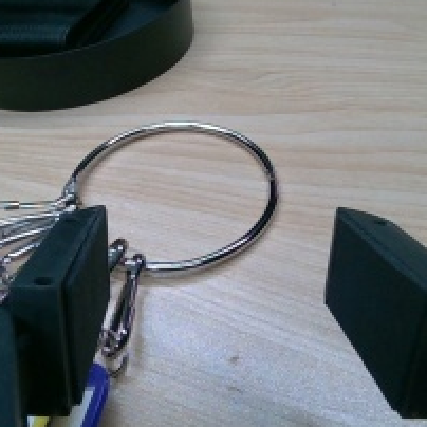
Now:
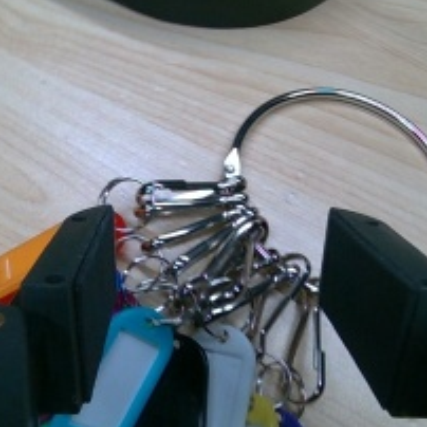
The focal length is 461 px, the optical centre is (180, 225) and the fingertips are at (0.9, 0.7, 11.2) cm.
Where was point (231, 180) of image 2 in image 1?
[65, 197]
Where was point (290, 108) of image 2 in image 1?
[131, 144]
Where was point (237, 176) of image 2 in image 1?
[71, 193]
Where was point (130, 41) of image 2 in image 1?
[5, 129]
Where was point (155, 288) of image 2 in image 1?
out of view
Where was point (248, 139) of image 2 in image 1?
[91, 172]
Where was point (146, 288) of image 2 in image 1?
out of view
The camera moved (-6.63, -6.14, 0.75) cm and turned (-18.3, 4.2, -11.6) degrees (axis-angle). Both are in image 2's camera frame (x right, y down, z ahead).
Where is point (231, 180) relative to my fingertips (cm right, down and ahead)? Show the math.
In image 1: (65, 197)
Lens distortion: small
Without the rotation = (65, 197) rotated by (18.3, -4.2, 11.6) degrees = (42, 10)
Disparity in x = 42 - 231 = -189 px
Pixels from centre = 42 - 180 = -138 px
Depth = (focal length × move right - pixels from centre × move ahead) / disparity = (461 × (-6.63) - (-138) × 0.75) / (-189) = (-3056.43 - (-103.5)) / (-189) = -2952.93 / (-189) = 15.6 cm
Right of the camera = (x - centre x) × depth / focal length = (231 - 180) × 15.6 / 461 = 1.7 cm
Down from the camera = (y - centre y) × depth / focal length = (180 - 225) × 15.6 / 461 = -1.5 cm
Offset = (right, down, depth) - fingertips = (1.7, -1.5, 15.6) - (0.9, 0.7, 11.2) = (0.8, -2.2, 4.4) cm
Between the fingers? no
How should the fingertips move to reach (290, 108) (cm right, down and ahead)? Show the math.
In image 1: (131, 144)
Lens distortion: small
Without the rotation = (131, 144) rotated by (18.3, -4.2, 11.6) degrees = (124, -37)
Disparity in x = 124 - 290 = -166 px
Pixels from centre = 124 - 180 = -56 px
Depth = (focal length × move right - pixels from centre × move ahead) / disparity = (461 × (-6.63) - (-56) × 0.75) / (-166) = (-3056.43 - (-42)) / (-166) = -3014.43 / (-166) = 18.2 cm
Right of the camera = (x - centre x) × depth / focal length = (290 - 180) × 18.2 / 461 = 4.3 cm
Down from the camera = (y - centre y) × depth / focal length = (108 - 225) × 18.2 / 461 = -4.6 cm
Offset = (right, down, depth) - fingertips = (4.3, -4.6, 18.2) - (0.9, 0.7, 11.2) = (3.4, -5.3, 7.0) cm
Between the fingers? no
